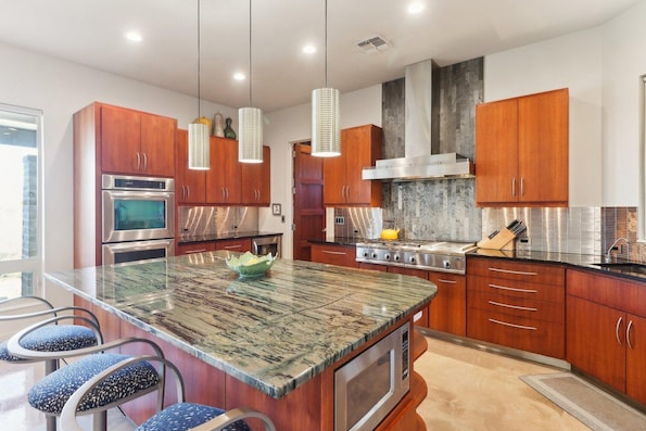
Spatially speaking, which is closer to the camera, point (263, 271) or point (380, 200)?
point (263, 271)

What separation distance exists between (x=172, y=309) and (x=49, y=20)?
3.07 m

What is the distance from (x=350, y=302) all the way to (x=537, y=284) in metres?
2.10

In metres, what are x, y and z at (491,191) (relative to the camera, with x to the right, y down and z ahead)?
(1.67, -0.23, 3.20)

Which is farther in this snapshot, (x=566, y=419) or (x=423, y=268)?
(x=423, y=268)

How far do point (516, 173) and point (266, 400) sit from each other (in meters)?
2.94

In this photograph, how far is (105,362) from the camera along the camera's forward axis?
1485mm

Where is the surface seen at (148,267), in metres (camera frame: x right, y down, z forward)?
(-1.29, 0.39, 2.41)

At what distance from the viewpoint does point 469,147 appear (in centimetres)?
362

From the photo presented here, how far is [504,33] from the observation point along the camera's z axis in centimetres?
303

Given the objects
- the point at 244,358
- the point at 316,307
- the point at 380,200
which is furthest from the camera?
the point at 380,200

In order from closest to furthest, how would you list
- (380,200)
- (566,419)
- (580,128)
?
(566,419), (580,128), (380,200)

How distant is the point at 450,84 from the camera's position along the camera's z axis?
3.75 metres

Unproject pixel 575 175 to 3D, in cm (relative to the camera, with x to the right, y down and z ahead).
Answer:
(239, -38, 304)

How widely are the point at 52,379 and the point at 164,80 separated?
12.6 feet

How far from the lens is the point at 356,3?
259cm

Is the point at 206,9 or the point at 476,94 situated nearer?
the point at 206,9

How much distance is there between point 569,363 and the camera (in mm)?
2612

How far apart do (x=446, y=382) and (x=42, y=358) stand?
252 centimetres

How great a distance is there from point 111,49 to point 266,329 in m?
3.61

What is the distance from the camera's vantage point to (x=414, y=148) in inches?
146

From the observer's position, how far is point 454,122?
12.2ft

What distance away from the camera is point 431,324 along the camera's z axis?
3.29 meters
